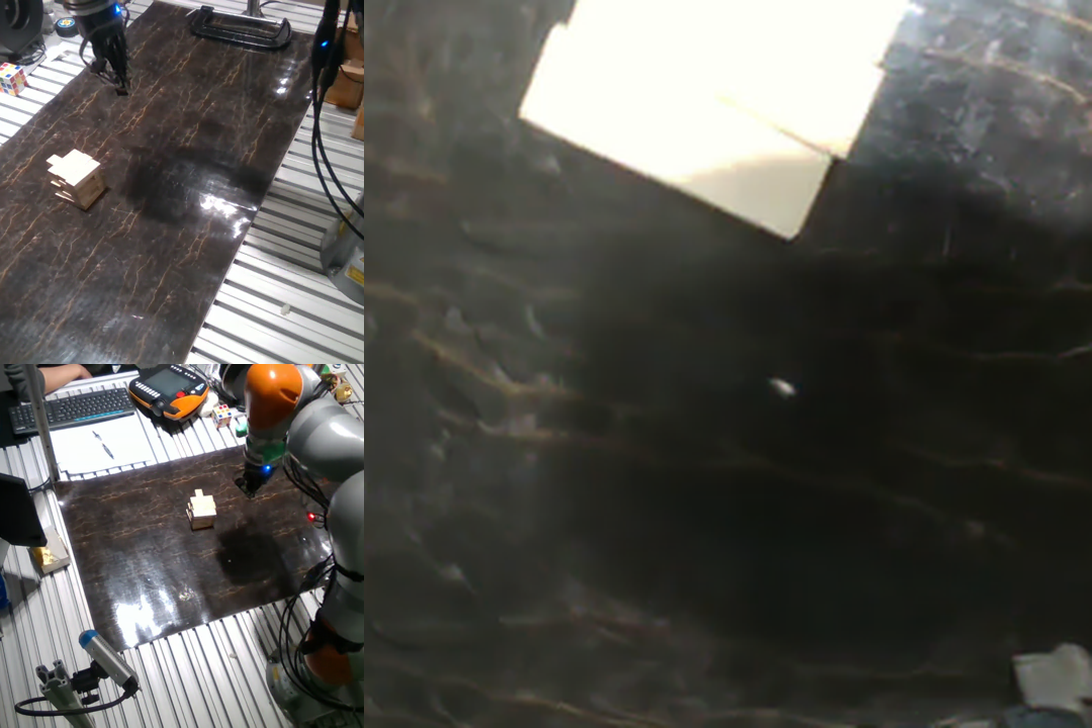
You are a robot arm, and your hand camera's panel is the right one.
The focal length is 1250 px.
Find the distance between the surface at (472,108) and the camera. (in centimetres) 40.1
Which one's nearer, the surface at (880,206) or the surface at (646,136)? surface at (646,136)
distance from camera to the surface at (806,552), in centimetres? 43.0
